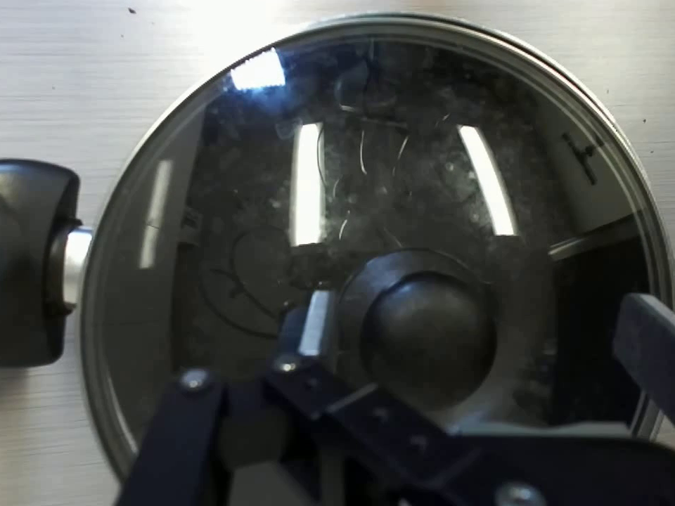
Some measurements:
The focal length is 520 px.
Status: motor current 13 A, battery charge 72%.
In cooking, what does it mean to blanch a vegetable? It means to boil the vegetable briefly and then cool it quickly, usually in iced water.
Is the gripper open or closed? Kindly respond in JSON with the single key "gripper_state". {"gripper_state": "open"}
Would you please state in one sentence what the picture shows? The picture shows a close view from above of a round, lidded cooking vessel, with parts of a dark gripper in front of it.
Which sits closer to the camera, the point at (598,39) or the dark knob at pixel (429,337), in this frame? the dark knob at pixel (429,337)
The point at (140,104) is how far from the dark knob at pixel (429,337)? ~233 mm
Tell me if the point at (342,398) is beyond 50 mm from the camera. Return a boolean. true
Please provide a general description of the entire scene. A piece of round cookware with a dark handle at the left rests on a pale, brushed surface, covered by a transparent lid with a black knob. Bright lights are reflected in the lid. Parts of a dark gripper extend into view from the bottom and right.
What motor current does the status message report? The reported motor current is 13 A.
